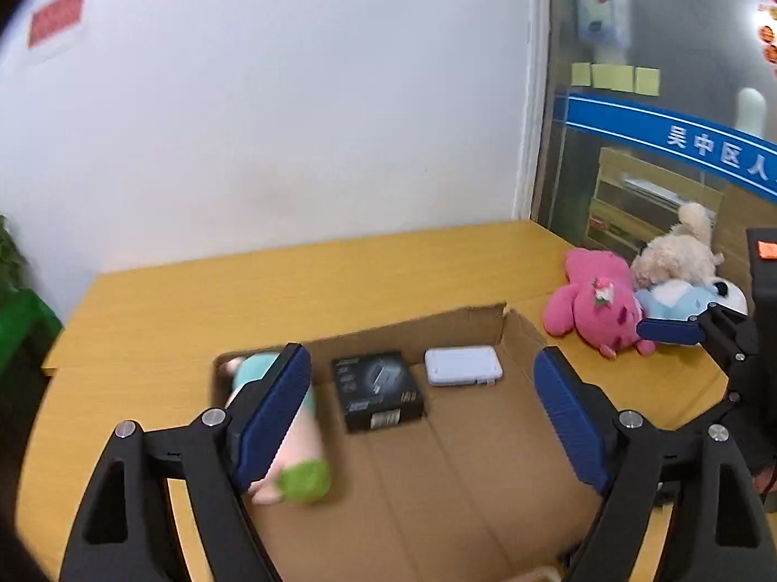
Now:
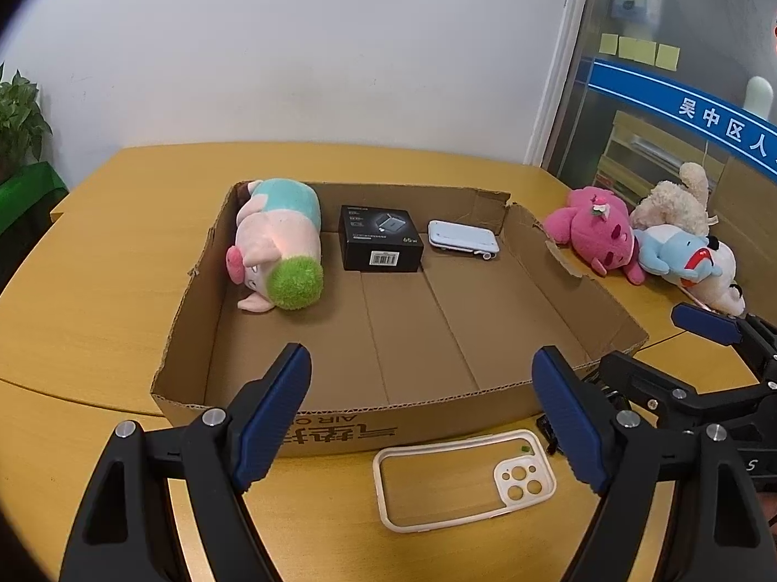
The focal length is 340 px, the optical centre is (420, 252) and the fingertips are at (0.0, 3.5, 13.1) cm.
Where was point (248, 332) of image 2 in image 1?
[271, 524]
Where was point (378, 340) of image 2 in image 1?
[395, 513]
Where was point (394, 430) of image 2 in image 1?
out of view
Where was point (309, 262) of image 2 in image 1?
[313, 464]
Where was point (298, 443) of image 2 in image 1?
out of view
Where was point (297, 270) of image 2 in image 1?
[304, 477]
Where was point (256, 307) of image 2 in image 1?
[269, 498]
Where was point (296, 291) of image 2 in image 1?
[307, 494]
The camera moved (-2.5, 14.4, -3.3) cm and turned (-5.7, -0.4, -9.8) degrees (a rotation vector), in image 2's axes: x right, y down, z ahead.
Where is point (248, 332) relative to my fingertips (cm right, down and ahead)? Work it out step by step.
Match in image 1: (271, 524)
Lens distortion: too large to triangulate
Estimated depth ≈ 30.1 cm
Right of the camera ≈ -17.2 cm
Down from the camera ≈ 8.0 cm
From the fingertips = (right, down, depth) − fingertips = (-17.2, 8.0, 30.1) − (0.0, 3.5, 13.1) = (-17.2, 4.5, 17.0) cm
Between the fingers? no
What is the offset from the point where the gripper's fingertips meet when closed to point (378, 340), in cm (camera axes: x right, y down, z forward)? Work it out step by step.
Match in image 1: (395, 513)
Lens distortion: too large to triangulate
Estimated depth ≈ 33.7 cm
Right of the camera ≈ -4.3 cm
Down from the camera ≈ 9.0 cm
From the fingertips = (right, down, depth) − fingertips = (-4.3, 9.0, 33.7) − (0.0, 3.5, 13.1) = (-4.3, 5.5, 20.6) cm
Between the fingers? no
